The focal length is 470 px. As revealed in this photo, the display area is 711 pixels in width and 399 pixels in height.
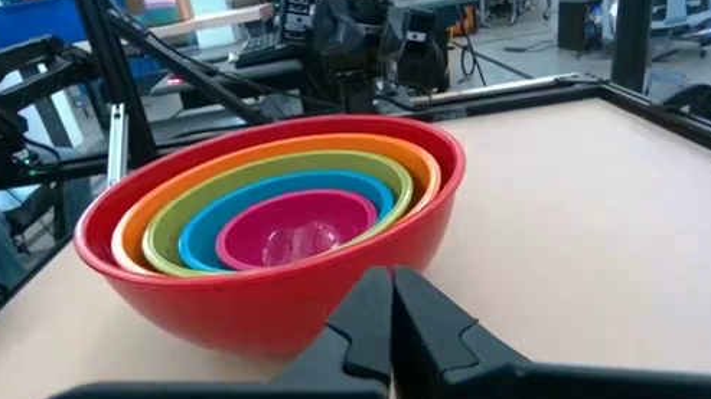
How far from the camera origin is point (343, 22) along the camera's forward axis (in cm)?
53.4

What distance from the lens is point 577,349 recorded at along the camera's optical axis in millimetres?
297

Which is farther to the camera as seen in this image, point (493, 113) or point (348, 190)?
point (493, 113)

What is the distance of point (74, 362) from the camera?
0.351 metres

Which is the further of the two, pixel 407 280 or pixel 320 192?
pixel 320 192

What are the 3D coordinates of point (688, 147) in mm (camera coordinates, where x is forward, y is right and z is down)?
(559, 385, -60)

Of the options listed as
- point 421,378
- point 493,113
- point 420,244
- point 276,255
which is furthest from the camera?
point 493,113

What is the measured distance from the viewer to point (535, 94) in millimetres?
796

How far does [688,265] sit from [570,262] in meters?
0.081

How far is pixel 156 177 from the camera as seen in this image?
37.6 cm

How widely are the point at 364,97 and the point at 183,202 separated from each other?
0.420m

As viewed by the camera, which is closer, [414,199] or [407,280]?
[407,280]

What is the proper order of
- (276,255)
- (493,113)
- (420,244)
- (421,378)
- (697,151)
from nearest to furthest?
1. (421,378)
2. (420,244)
3. (276,255)
4. (697,151)
5. (493,113)

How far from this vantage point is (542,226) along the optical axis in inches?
17.30

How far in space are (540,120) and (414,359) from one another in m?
0.712

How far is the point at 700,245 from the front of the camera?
384mm

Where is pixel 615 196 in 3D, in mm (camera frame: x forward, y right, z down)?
(476, 257, -3)

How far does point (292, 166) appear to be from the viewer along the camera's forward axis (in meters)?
0.402

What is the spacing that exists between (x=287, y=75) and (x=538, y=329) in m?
0.914

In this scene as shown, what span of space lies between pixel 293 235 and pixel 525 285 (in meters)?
0.183

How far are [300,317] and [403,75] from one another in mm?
433

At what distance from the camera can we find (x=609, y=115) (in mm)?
689

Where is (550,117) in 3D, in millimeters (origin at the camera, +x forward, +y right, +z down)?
(720, 292, -123)
